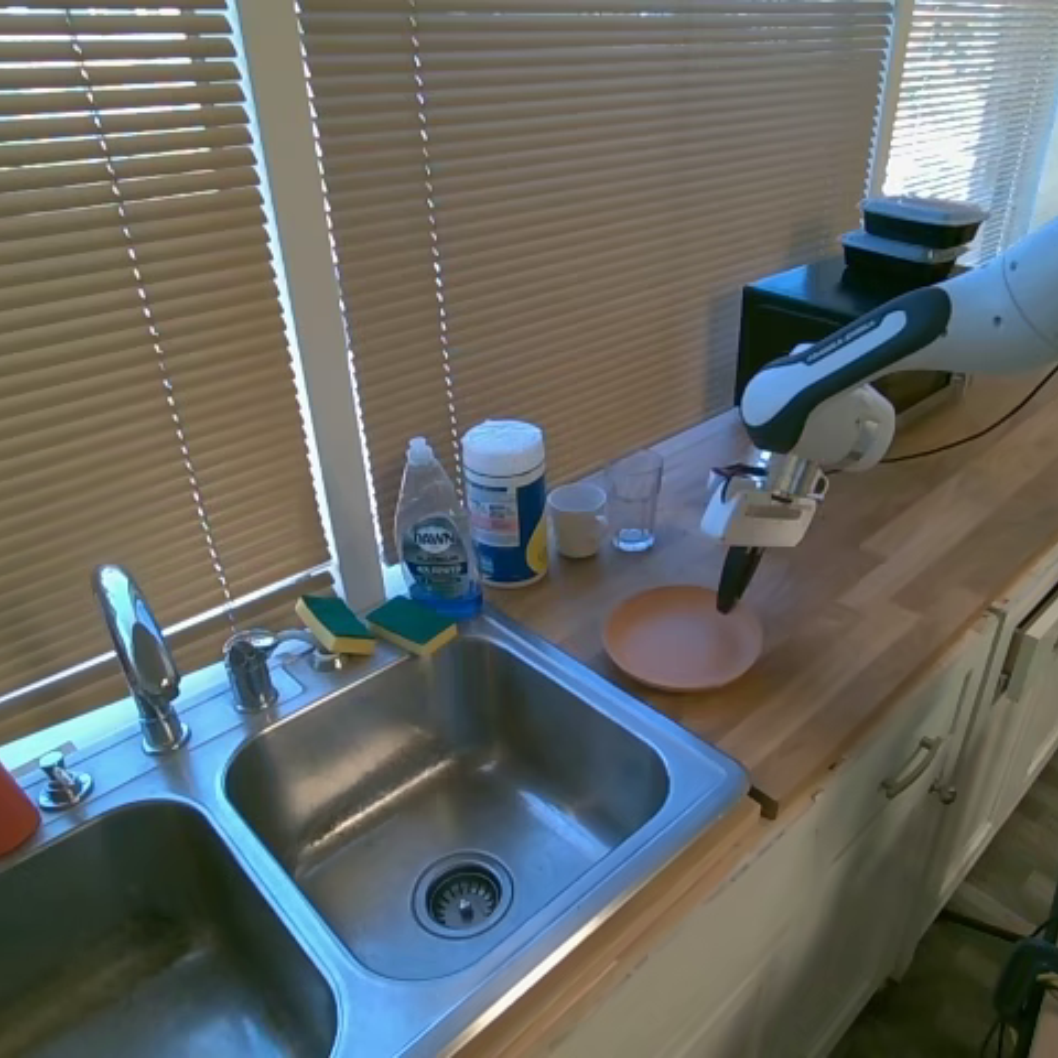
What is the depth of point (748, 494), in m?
1.030
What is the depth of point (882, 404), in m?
0.961
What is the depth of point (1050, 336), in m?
0.756
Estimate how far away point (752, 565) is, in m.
1.120
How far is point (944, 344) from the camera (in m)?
0.797
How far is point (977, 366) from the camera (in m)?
0.809
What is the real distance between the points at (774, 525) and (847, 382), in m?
0.281
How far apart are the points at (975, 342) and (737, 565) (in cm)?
41.0
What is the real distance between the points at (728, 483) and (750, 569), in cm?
15.2
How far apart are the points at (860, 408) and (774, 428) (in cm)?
10.2
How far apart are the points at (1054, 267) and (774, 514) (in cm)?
44.6
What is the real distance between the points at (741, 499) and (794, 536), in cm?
16.4
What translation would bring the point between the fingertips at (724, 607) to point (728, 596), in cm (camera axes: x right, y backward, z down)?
0.3, 1.6, -1.5
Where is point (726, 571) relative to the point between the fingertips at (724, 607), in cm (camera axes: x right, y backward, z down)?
0.0, 1.9, -4.6
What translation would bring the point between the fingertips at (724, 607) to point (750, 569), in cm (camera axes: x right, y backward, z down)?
3.1, 1.5, -4.9
